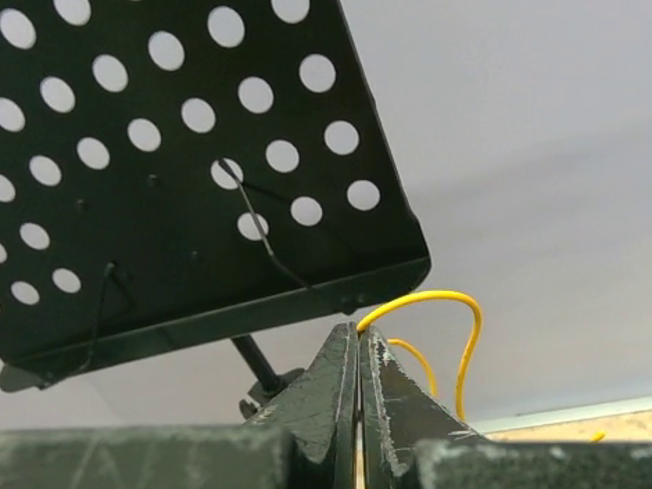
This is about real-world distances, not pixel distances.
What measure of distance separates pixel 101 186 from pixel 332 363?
0.34 meters

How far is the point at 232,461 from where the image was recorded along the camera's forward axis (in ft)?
0.11

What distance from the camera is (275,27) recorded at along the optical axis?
1.094ft

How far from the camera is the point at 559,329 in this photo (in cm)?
68.1

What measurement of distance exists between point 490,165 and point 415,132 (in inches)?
3.54

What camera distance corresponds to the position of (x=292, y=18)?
0.33 m

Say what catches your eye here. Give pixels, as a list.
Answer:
- thin yellow wire (444, 295)

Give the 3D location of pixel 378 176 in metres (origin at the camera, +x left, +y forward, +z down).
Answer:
(-0.035, 0.368, -0.045)

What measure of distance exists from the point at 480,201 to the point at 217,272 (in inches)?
12.95

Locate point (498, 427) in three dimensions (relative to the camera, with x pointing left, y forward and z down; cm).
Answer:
(-24.9, 75.8, 26.4)

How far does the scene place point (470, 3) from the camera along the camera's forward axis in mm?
513

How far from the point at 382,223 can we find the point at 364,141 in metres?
0.06

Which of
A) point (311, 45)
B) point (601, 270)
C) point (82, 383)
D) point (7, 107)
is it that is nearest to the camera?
point (311, 45)

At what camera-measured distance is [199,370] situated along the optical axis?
33.78 inches

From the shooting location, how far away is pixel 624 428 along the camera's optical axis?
670mm

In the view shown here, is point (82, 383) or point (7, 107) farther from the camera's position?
point (82, 383)

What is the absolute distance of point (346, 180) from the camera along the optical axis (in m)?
0.37

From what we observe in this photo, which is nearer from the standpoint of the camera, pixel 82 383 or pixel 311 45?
pixel 311 45
